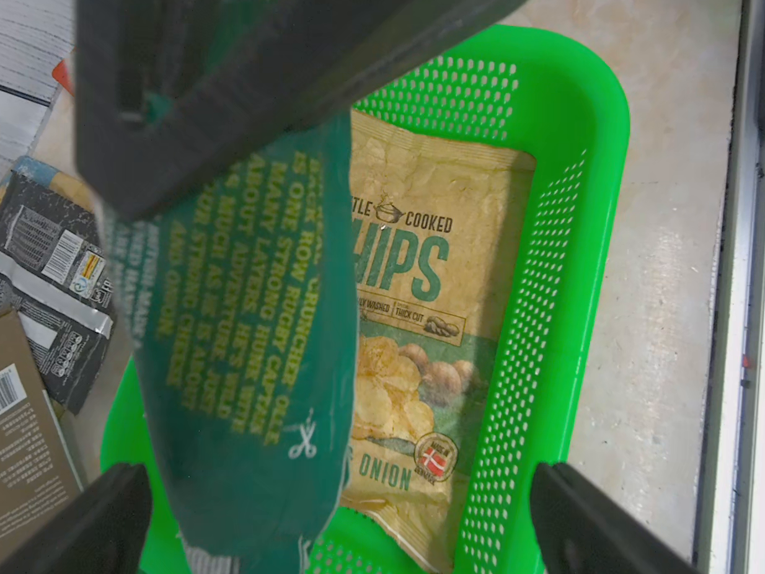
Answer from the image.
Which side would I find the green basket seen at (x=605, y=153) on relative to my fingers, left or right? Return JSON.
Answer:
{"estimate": "right"}
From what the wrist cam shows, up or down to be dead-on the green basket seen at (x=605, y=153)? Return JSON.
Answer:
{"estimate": "up"}
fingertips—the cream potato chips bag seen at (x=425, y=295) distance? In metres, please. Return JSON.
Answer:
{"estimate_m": 0.236}
